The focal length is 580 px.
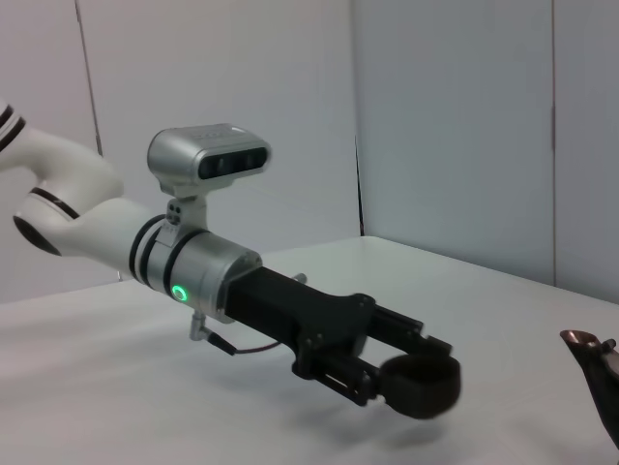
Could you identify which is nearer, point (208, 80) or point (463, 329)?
point (463, 329)

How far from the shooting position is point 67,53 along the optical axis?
0.744 meters

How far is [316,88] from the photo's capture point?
912 millimetres

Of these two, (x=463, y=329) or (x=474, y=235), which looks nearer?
(x=463, y=329)

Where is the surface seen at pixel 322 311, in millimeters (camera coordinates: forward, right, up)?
(375, 4, -50)

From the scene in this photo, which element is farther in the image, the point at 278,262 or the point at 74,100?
the point at 278,262

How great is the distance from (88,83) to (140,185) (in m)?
0.146

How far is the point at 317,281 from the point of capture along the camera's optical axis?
0.759 metres

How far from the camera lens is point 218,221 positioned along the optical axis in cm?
87.6

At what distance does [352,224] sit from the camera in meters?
0.988

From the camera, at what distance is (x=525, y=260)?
714 mm

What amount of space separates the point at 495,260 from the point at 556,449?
411mm

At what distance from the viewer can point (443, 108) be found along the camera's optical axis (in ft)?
2.578

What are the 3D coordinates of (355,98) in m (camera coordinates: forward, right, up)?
(0.945, 0.064, 0.218)

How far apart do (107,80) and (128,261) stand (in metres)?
0.434

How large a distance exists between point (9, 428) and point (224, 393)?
0.521ft

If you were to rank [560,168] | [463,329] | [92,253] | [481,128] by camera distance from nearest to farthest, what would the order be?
1. [92,253]
2. [463,329]
3. [560,168]
4. [481,128]

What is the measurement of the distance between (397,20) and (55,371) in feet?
2.045

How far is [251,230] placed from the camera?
0.904 m

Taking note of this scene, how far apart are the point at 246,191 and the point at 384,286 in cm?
28.8

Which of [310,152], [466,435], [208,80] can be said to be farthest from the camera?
[310,152]

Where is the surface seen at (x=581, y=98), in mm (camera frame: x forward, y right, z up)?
(608, 273, 139)

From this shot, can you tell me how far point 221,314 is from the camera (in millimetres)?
403
